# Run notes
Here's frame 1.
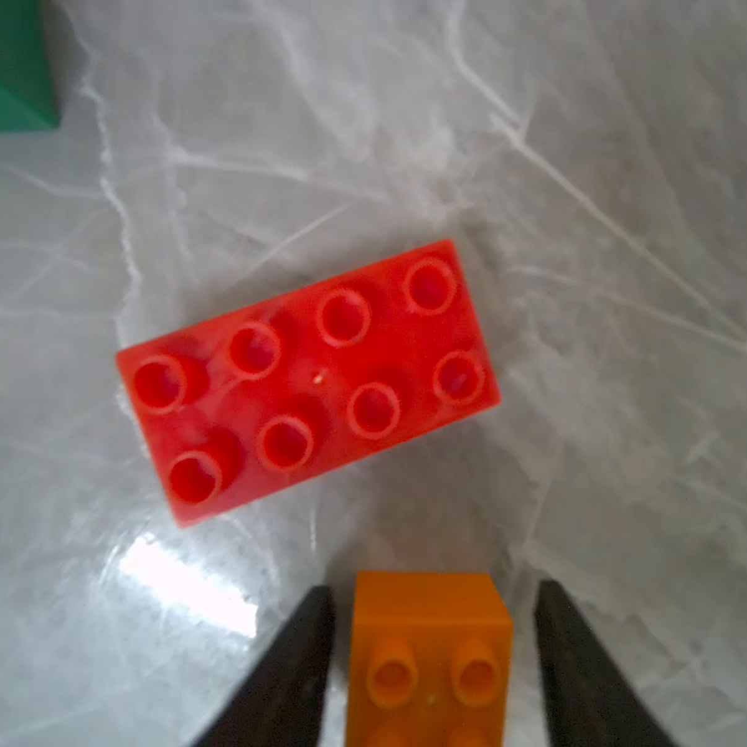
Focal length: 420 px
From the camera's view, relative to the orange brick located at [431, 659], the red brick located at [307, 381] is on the left.
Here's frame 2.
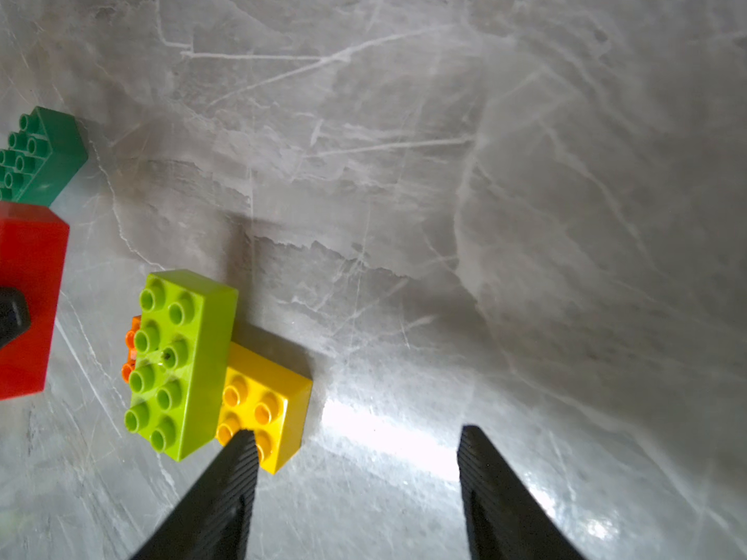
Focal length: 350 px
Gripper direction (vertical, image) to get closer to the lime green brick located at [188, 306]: up.
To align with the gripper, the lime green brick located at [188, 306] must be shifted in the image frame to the right.
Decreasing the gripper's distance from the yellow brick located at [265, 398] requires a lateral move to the left.
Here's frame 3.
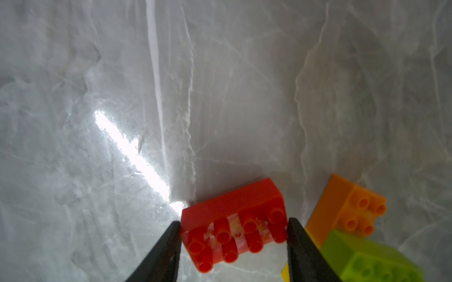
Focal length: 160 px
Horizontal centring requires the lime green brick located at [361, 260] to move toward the left.
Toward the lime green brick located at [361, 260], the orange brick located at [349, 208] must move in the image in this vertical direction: down.
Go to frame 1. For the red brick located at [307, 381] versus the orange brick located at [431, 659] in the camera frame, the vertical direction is up.
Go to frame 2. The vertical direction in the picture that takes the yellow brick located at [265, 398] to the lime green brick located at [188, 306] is up.
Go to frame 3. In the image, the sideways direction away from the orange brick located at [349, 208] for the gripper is left.
